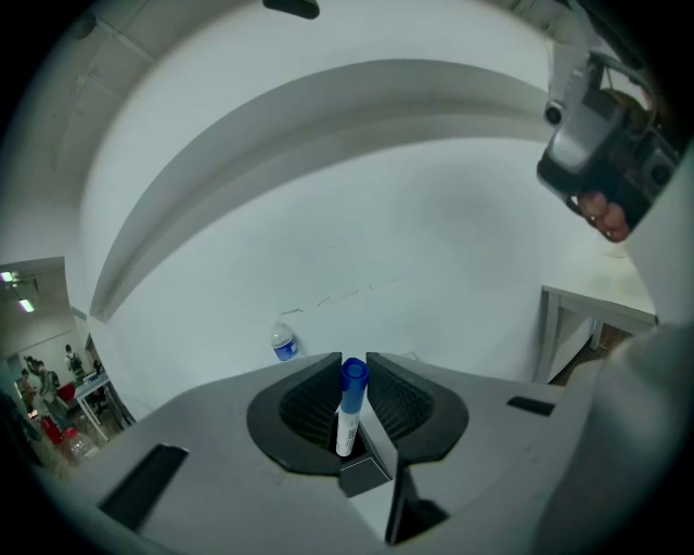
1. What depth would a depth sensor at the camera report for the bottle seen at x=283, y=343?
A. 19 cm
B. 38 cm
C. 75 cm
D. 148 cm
B.
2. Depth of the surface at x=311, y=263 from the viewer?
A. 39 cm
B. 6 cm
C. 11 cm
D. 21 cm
A.
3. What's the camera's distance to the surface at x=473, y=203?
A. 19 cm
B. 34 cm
B.
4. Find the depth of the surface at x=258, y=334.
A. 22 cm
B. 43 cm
B.
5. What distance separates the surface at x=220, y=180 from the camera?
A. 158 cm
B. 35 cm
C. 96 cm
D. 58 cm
B.
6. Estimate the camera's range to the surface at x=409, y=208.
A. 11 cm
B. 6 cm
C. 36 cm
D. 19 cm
C.
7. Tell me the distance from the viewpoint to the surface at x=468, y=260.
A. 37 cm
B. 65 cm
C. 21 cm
A.
